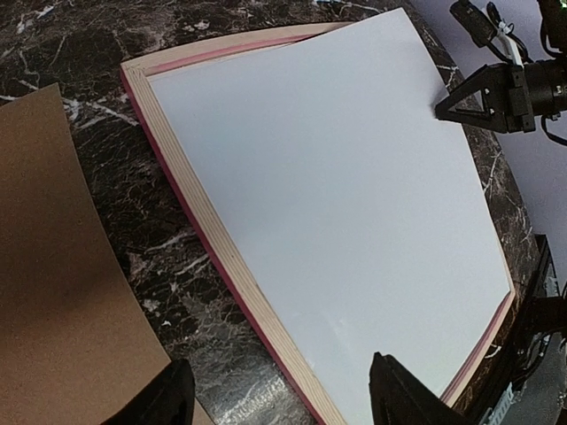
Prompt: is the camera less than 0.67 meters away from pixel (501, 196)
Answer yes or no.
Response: Yes.

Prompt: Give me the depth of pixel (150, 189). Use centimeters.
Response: 19.8 centimeters.

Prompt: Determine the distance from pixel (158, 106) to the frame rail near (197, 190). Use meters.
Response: 0.067 meters.

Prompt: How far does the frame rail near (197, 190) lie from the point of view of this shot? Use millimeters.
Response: 192 millimeters.

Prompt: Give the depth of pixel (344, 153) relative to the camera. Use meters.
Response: 0.274 meters.

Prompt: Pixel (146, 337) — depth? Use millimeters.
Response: 172 millimeters.

